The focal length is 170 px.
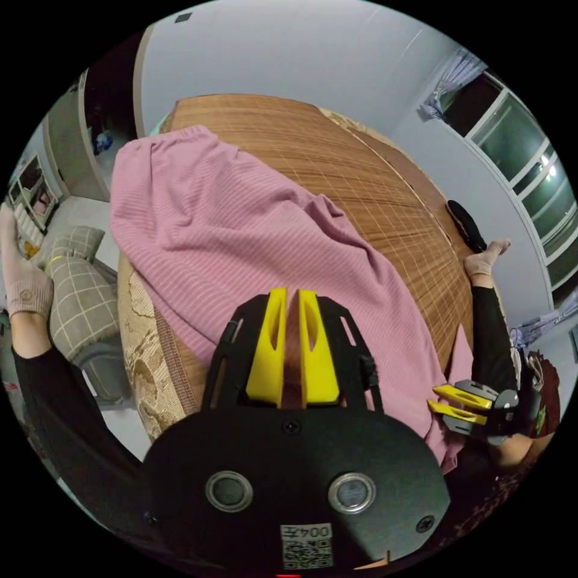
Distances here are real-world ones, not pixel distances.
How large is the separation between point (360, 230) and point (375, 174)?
423 mm

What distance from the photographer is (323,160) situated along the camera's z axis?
0.438 meters

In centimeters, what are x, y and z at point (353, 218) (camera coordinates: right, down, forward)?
(14.7, -18.0, 36.6)

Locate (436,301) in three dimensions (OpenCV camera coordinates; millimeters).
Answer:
(417, 20, 384)

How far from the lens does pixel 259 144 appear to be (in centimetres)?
37.4

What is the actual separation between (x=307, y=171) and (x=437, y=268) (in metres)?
0.515

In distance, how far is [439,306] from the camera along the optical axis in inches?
15.06

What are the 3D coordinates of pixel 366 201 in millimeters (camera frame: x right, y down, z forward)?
(218, -270, 423)

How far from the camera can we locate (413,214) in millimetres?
524

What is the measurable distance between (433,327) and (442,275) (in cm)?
23.9

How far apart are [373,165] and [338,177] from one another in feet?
1.168

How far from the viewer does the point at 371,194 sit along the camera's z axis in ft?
1.479

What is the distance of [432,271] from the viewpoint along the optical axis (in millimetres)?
428

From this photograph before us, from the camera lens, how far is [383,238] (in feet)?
1.253

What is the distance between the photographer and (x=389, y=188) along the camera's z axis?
0.529m

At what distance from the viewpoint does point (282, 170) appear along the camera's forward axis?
13.80 inches
